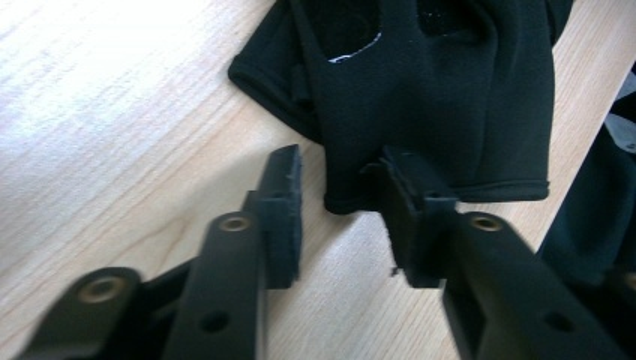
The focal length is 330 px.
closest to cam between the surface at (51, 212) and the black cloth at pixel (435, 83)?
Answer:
The surface at (51, 212).
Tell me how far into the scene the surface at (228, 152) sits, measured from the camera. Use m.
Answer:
Around 0.104 metres.
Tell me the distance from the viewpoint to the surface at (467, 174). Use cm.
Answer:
Around 11.2 centimetres.
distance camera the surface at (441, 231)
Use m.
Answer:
Around 0.075 metres.
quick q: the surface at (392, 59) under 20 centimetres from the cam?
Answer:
Yep.
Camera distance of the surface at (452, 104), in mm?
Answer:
Around 108 millimetres.
